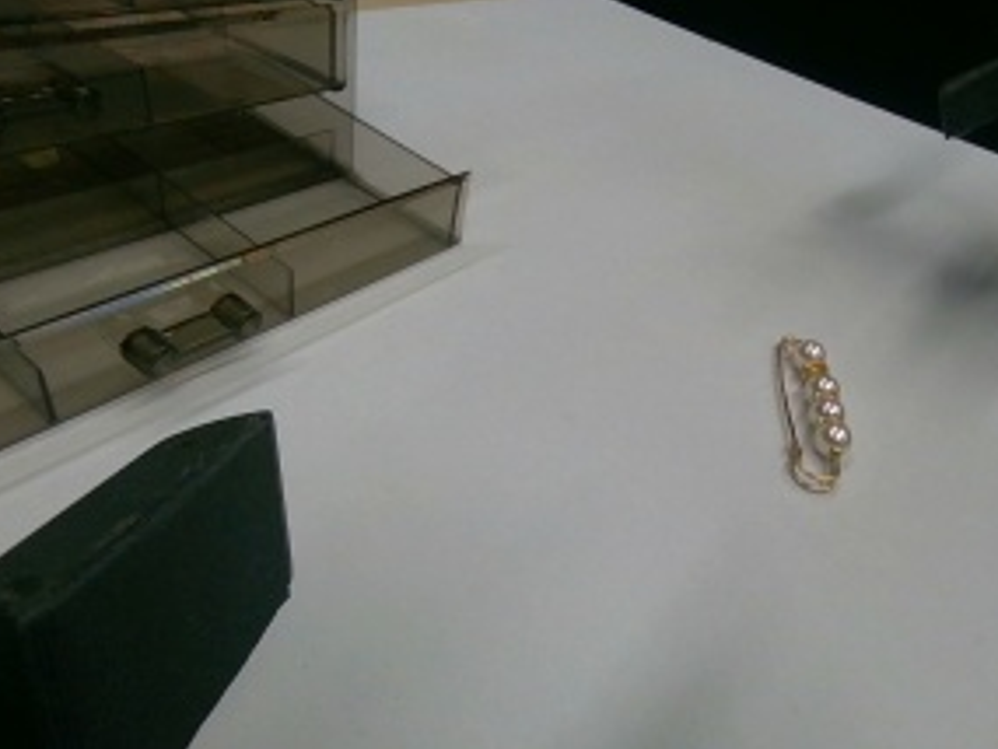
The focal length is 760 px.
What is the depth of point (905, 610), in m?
0.199
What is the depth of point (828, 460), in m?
0.237
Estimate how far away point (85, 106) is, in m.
0.209
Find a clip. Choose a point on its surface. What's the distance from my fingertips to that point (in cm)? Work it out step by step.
Where the fingertips would meet: at (657, 432), depth ≈ 11.2 cm
Clip: at (817, 411), depth ≈ 24.8 cm
Forward = object depth - fingertip depth = 24.8 - 11.2 = 13.6 cm
Right of the fingertips ≈ 6.5 cm
Down from the fingertips ≈ 0.1 cm
Total distance = sqrt(forward^2 + right^2 + down^2) = sqrt(13.6^2 + 6.5^2 + 0.1^2) = 15.1 cm
